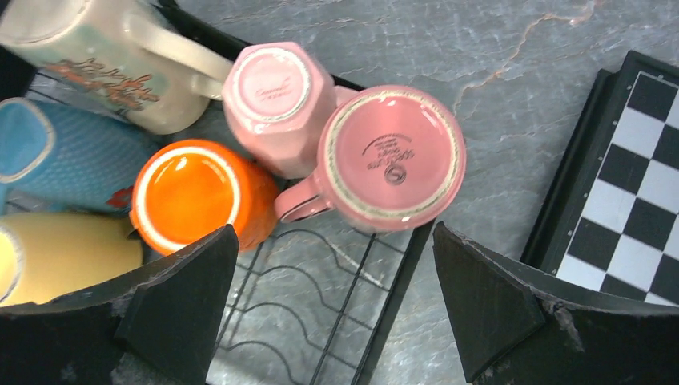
[request] the pink cup near (281, 95) or the pale blue cup near (76, 154) closer to fingers
[reply] the pink cup
